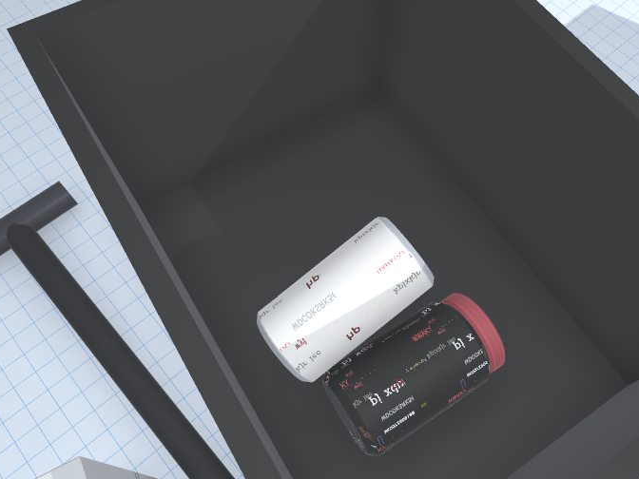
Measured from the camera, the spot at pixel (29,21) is 37.5 centimetres away.
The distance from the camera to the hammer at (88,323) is 49.1 centimetres.
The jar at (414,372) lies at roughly 41.4 centimetres from the camera.
